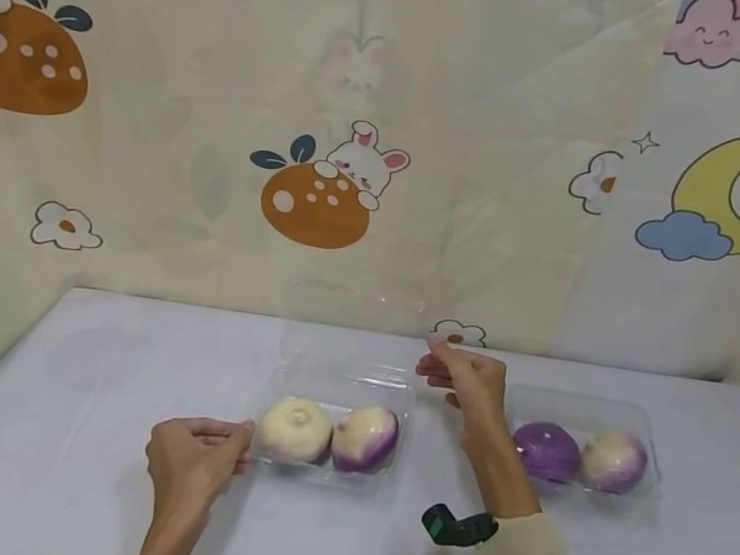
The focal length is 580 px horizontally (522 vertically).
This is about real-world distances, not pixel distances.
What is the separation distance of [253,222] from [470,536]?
17.54 inches

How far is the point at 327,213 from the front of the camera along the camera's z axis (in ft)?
2.275

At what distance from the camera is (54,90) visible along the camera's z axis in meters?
0.613

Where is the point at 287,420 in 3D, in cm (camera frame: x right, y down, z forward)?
(-8.6, 16.8, 64.7)

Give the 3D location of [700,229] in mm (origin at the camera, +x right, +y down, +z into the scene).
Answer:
(376, -60, 619)

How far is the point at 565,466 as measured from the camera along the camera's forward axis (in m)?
0.617

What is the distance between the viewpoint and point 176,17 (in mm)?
549

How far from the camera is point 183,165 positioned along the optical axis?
677 mm

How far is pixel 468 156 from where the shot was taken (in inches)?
23.40

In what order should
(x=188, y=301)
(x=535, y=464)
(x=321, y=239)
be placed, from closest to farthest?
1. (x=535, y=464)
2. (x=321, y=239)
3. (x=188, y=301)

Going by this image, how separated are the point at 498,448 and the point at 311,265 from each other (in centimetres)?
34.6

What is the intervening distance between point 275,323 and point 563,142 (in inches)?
18.23

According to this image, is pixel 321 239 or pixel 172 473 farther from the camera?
pixel 321 239

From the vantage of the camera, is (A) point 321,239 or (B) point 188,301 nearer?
(A) point 321,239

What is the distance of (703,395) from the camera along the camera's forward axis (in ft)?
2.498

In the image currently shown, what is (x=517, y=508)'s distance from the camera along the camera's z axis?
51.7 centimetres

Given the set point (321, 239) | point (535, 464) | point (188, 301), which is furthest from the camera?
point (188, 301)

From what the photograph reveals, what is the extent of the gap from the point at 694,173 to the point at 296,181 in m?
0.441

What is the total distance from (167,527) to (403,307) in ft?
1.278

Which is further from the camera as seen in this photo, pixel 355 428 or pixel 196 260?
pixel 196 260

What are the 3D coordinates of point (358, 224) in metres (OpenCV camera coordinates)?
(-0.013, -0.072, 0.689)

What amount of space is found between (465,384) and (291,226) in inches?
11.72

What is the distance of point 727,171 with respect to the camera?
0.564 metres
